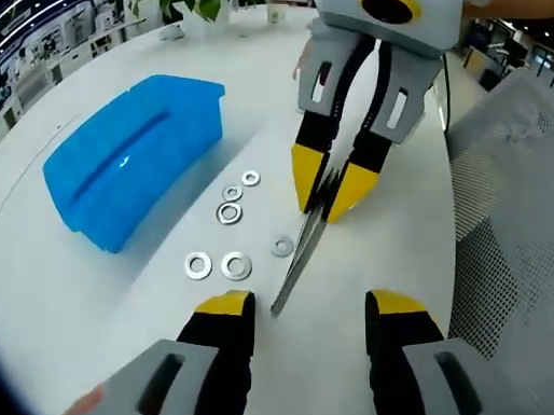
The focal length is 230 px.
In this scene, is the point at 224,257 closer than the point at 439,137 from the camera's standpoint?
Yes

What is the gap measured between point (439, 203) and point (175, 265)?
22.2cm

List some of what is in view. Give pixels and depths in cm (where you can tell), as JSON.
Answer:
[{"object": "grey mesh chair", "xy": [541, 211]}, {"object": "container", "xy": [133, 157], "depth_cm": 12.8}]

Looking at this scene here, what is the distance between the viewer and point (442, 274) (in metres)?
0.131

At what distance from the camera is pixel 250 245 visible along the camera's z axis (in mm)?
150

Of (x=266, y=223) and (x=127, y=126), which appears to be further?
(x=127, y=126)

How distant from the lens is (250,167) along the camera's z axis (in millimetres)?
192

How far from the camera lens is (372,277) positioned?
13.5cm

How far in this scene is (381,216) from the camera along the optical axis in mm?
163

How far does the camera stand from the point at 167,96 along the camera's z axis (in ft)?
0.716

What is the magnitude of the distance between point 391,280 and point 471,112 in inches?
10.28

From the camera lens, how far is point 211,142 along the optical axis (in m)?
0.203

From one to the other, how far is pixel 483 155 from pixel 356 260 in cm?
20.9

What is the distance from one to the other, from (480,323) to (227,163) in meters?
0.269

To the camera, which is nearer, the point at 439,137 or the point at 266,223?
the point at 266,223

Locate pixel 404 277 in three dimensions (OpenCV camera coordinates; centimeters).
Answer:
(8.5, 5.0, 13.3)

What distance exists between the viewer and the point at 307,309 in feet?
0.409

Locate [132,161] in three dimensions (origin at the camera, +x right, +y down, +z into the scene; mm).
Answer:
(-99, -28, 128)
